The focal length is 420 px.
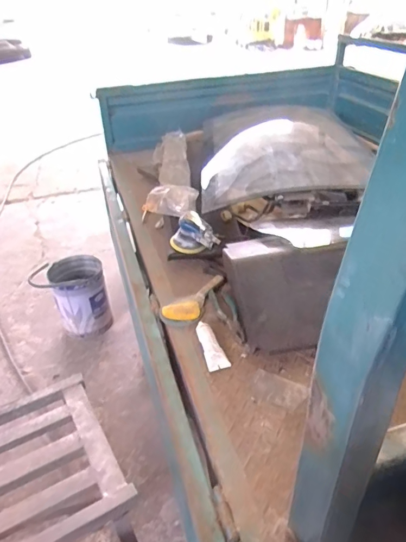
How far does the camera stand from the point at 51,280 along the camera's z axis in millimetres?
2174

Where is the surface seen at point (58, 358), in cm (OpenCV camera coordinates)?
(-73.6, 44.6, 214.4)

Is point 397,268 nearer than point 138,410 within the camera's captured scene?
Yes

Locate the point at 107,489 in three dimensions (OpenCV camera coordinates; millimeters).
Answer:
(-177, 405, 782)

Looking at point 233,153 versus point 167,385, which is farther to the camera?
point 233,153

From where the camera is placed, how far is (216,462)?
792 mm

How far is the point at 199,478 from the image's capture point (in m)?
0.785

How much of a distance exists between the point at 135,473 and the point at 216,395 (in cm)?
82.3

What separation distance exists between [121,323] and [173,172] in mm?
876

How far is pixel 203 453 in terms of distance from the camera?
81.4 cm

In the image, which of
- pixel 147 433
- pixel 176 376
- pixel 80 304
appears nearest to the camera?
pixel 176 376

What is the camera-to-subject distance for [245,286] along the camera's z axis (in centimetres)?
105.4

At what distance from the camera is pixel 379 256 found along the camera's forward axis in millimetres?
215

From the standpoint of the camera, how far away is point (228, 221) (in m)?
1.498

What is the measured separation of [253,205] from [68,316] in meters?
1.165

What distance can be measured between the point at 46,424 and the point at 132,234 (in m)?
0.880

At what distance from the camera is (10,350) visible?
214.0 centimetres

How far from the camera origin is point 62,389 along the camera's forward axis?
100.4 cm

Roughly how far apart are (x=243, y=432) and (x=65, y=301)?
1510 mm

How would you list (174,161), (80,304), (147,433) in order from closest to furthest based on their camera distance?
1. (147,433)
2. (174,161)
3. (80,304)

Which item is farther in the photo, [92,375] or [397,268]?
[92,375]

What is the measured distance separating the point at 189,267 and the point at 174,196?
34.9 cm

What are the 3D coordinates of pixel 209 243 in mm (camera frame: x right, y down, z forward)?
(21, -85, 1300)
